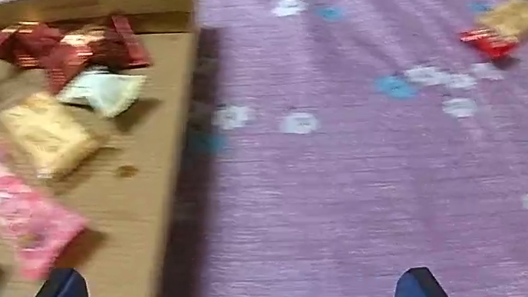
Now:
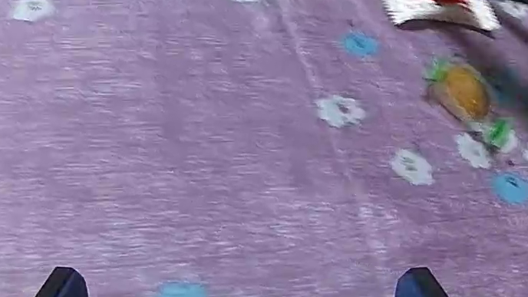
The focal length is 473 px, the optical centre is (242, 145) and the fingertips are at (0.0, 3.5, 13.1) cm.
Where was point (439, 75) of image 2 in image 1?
out of view
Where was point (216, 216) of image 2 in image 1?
[468, 284]
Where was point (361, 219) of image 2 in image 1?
out of view
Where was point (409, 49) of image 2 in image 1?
out of view
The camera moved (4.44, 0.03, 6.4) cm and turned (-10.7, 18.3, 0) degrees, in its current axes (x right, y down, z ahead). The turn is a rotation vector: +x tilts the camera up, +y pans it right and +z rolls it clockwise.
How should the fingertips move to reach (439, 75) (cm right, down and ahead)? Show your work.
Same point in image 1: out of view, so can't triangulate
Depth ≈ 21.4 cm
Right of the camera ≈ 9.6 cm
Down from the camera ≈ -3.4 cm
Offset = (right, down, depth) - fingertips = (9.6, -3.4, 21.4) - (0.0, 3.5, 13.1) = (9.6, -6.9, 8.3) cm
If I closed now, would that point be between the fingertips? no
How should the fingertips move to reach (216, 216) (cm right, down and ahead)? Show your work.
Same point in image 1: (468, 284)
Lens distortion: too large to triangulate
Depth ≈ 15.9 cm
Right of the camera = (x - centre x) × depth / focal length = (216 - 242) × 15.9 / 473 = -0.9 cm
Down from the camera = (y - centre y) × depth / focal length = (216 - 145) × 15.9 / 473 = 2.4 cm
Offset = (right, down, depth) - fingertips = (-0.9, 2.4, 15.9) - (0.0, 3.5, 13.1) = (-0.9, -1.1, 2.8) cm
If I closed now, would that point be between the fingertips? no
